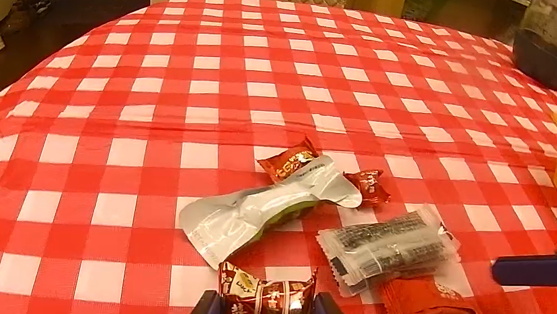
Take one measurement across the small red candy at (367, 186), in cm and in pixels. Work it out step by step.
Physical size: about 2.8 cm
Endpoints: (361, 170), (375, 206)
Size in the image = sqrt((375 - 361)^2 + (206 - 170)^2) = 39 px
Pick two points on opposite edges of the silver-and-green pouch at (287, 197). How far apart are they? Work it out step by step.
Physical size: about 10.7 cm
Endpoints: (189, 241), (341, 173)
Size in the image = sqrt((341 - 189)^2 + (241 - 173)^2) = 167 px
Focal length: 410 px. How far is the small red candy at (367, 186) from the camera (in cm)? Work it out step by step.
Depth = focal length * physical size / size in the image = 410 * 2.8 / 39 = 29.4 cm
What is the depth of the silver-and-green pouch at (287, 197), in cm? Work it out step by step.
Depth = focal length * physical size / size in the image = 410 * 10.7 / 167 = 26.3 cm
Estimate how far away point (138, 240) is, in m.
0.243
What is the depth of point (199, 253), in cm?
23.7
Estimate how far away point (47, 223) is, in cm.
24.0
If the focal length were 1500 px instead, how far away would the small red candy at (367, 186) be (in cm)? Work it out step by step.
Depth = focal length * physical size / size in the image = 1500 * 2.8 / 39 = 107.7 cm
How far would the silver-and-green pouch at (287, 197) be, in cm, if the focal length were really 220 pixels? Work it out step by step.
Depth = focal length * physical size / size in the image = 220 * 10.7 / 167 = 14.1 cm
